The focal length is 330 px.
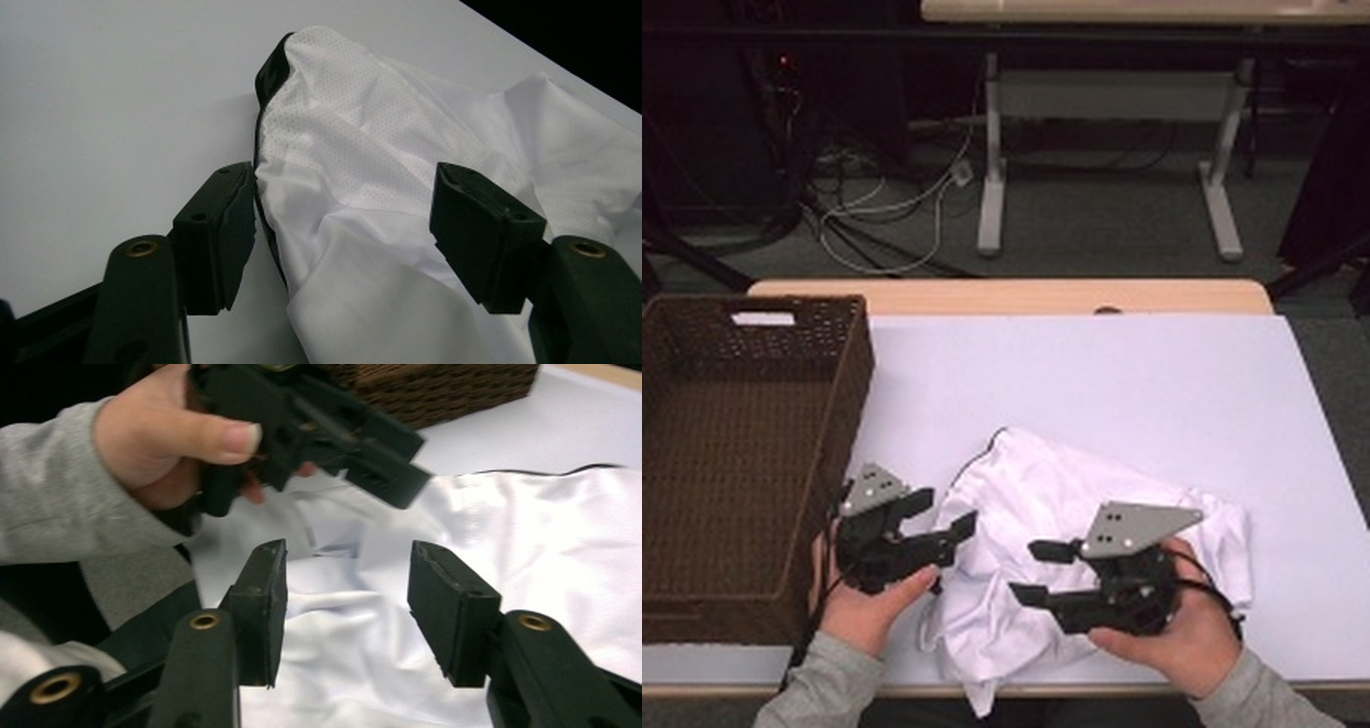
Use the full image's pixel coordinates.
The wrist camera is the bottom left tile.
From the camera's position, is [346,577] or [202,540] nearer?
[346,577]

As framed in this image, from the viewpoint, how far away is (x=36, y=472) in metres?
0.196

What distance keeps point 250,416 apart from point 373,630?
13.9 centimetres

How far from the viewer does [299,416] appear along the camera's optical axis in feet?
0.502

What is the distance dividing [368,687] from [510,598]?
10.1 centimetres

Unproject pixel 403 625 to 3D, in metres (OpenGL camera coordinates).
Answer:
(0.050, -0.048, -0.197)

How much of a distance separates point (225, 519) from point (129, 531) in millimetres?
87

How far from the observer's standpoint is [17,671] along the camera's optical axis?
19.1 centimetres

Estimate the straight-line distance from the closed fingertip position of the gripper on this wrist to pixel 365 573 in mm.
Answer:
116

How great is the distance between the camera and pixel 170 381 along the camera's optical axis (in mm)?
185

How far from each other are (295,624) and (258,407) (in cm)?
12.9

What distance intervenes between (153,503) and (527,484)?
0.242m

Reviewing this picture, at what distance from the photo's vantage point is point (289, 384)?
0.188 meters

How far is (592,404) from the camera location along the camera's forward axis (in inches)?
13.89

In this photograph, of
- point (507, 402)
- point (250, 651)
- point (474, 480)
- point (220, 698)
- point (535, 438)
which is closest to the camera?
point (220, 698)

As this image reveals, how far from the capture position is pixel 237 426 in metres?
0.155

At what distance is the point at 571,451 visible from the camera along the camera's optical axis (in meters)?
0.302

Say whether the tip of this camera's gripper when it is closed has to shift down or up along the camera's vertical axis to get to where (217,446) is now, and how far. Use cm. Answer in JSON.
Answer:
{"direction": "up", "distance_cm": 5.4}

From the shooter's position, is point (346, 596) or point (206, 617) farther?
point (346, 596)

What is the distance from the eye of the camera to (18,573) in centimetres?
32.7

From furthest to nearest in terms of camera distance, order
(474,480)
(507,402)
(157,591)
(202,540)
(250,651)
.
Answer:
(157,591) → (507,402) → (202,540) → (474,480) → (250,651)

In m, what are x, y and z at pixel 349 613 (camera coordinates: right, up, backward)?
(0.019, -0.044, -0.213)

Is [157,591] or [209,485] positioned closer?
[209,485]

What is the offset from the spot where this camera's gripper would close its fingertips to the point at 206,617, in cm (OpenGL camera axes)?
(-3.2, -0.9, 4.4)

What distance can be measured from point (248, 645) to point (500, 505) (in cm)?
19.2

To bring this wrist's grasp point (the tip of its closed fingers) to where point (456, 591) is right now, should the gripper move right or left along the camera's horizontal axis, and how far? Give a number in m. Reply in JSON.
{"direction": "right", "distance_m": 0.021}

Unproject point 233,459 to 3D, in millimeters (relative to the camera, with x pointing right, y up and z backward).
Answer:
(-42, 42, -162)
